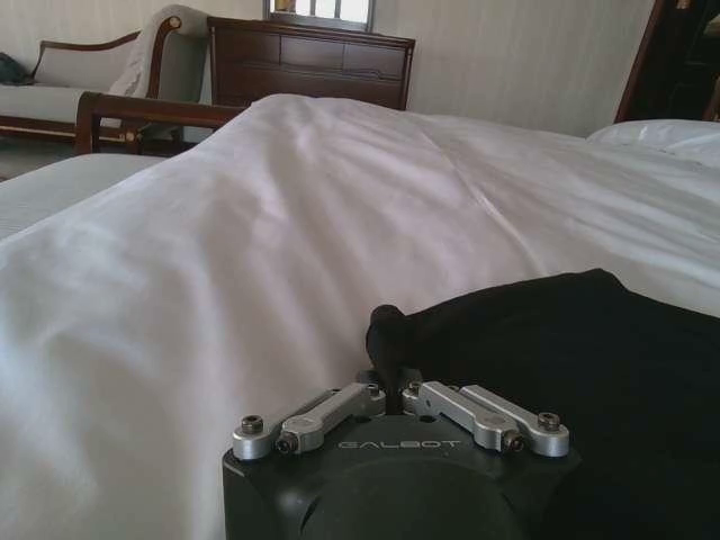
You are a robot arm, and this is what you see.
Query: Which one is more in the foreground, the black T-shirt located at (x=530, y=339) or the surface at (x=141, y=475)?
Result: the surface at (x=141, y=475)
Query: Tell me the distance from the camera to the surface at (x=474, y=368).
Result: approx. 21.5 cm
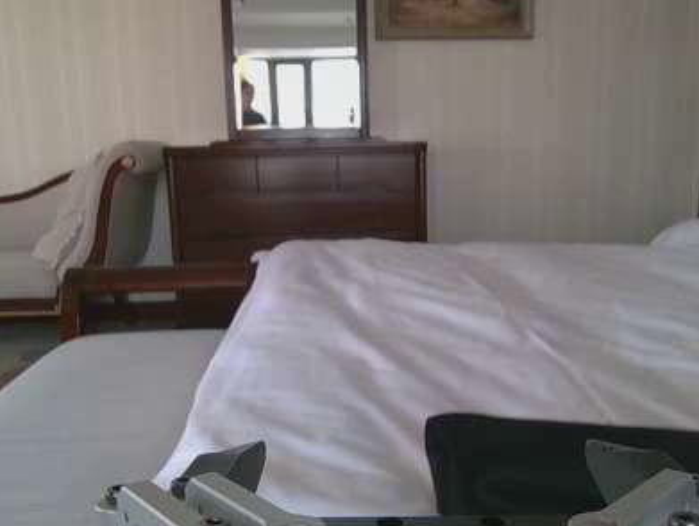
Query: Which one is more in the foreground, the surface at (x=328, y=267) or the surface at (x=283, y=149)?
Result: the surface at (x=328, y=267)
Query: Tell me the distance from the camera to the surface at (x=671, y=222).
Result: approx. 378.3 cm
